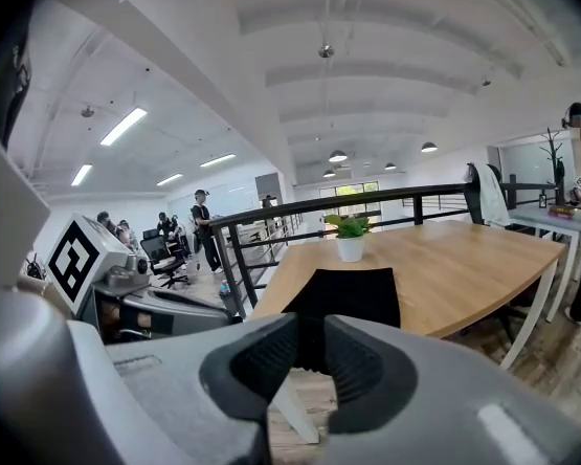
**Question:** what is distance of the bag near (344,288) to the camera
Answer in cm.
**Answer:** 38.3 cm.

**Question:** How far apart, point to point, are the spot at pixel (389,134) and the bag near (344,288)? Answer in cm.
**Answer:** 642.6 cm.

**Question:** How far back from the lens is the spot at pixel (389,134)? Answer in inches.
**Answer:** 176.6 in.

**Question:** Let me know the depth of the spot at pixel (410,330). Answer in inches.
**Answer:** 7.8 in.

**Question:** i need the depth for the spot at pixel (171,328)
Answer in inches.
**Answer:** 4.5 in.

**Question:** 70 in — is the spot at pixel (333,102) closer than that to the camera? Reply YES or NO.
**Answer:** NO.

